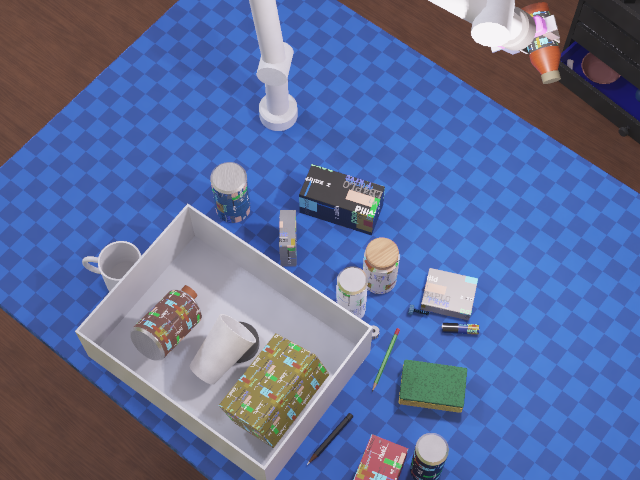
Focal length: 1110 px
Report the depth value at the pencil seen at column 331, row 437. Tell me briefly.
Approximately 1.90 m.
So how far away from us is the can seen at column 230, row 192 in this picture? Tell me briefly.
Roughly 1.99 m from the viewpoint.
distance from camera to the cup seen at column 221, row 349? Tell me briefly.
About 1.89 m.
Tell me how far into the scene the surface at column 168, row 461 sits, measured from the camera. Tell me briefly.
Roughly 2.61 m.
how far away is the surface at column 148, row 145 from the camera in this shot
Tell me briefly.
It's 2.17 m away.
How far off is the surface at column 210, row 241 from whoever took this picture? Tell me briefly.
Estimated at 2.05 m.
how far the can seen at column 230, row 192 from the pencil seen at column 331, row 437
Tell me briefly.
They're about 0.47 m apart.
